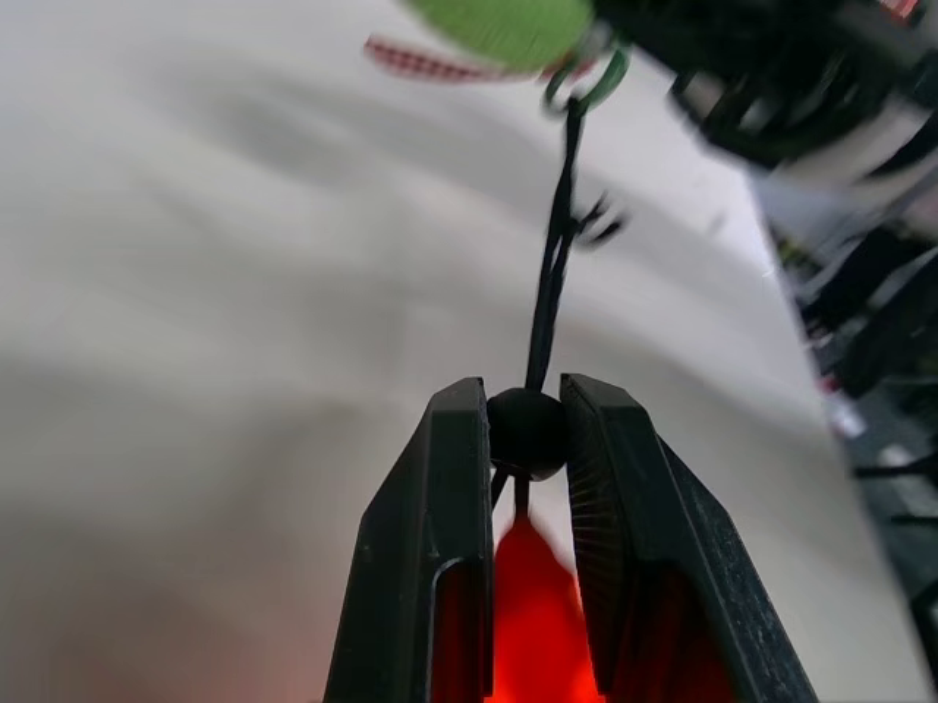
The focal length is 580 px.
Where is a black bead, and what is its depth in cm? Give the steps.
Location: (529, 438)
Opposite edges: (525, 389), (532, 479)
Apparent size = √((532 - 525)² + (479 - 389)²) = 90 px
Physical size ≈ 1.5 cm
Distance from the camera = focal length × physical size / apparent size = 580 × 1.5 / 90 = 9.7 cm
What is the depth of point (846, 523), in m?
0.220
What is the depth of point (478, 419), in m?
0.079
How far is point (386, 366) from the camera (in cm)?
15.1
